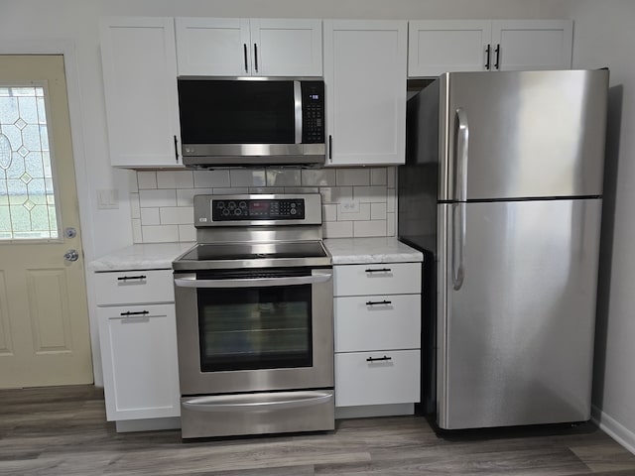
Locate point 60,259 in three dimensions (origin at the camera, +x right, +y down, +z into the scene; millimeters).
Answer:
(-1605, 133, 2398)

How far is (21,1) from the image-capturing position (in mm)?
2193

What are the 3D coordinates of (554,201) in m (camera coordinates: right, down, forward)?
(1.06, -0.16, 1.73)

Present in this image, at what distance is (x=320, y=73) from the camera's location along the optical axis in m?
2.07

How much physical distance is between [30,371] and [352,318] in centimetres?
214

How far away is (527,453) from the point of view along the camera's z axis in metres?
1.80

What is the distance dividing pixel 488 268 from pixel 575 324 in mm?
532

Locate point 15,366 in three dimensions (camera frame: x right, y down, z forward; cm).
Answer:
(-194, 82, 247)

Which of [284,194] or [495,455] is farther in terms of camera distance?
[284,194]

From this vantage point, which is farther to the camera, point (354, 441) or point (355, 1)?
point (355, 1)

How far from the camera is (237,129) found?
201 centimetres

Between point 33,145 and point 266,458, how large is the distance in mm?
2233

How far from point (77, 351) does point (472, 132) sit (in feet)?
8.70

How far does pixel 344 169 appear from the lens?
8.14 ft

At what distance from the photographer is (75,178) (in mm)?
2346

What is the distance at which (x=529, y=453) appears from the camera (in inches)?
71.0

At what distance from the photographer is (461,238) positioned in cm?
172

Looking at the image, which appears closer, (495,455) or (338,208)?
(495,455)

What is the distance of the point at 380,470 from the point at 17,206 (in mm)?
2521

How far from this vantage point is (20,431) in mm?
2029

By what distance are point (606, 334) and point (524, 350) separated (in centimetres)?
51
